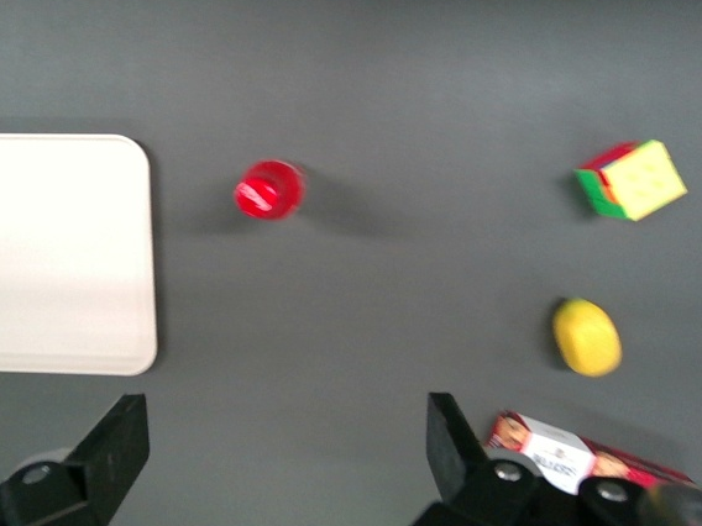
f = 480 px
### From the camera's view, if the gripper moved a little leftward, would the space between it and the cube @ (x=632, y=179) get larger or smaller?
larger

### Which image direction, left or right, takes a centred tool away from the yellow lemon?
left

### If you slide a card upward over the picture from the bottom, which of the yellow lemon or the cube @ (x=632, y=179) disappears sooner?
the yellow lemon

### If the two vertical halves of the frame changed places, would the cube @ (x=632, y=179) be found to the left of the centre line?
yes

